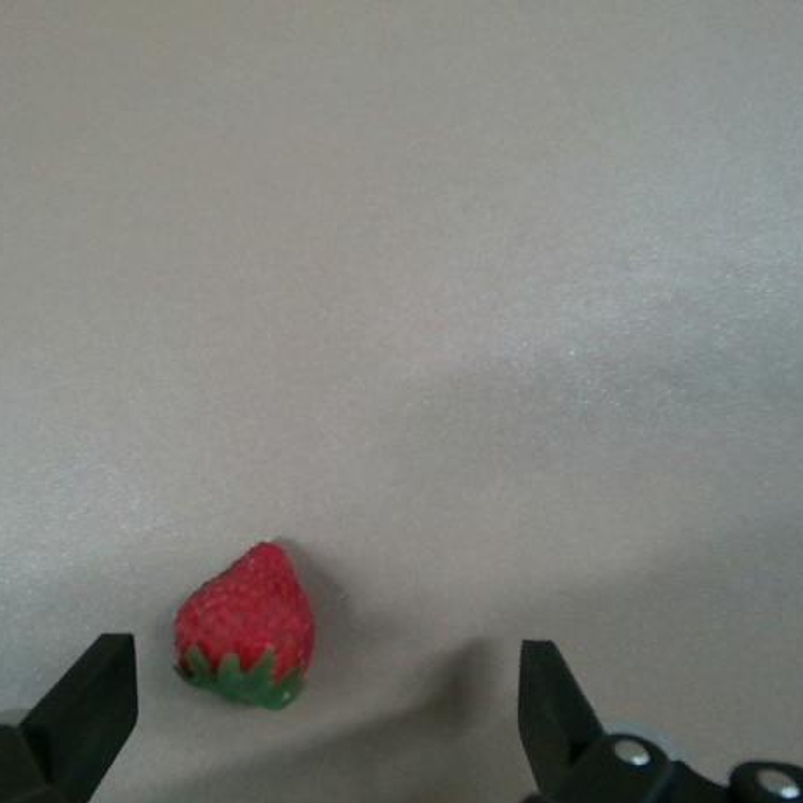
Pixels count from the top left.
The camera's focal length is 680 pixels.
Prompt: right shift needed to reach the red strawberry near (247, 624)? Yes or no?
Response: No.

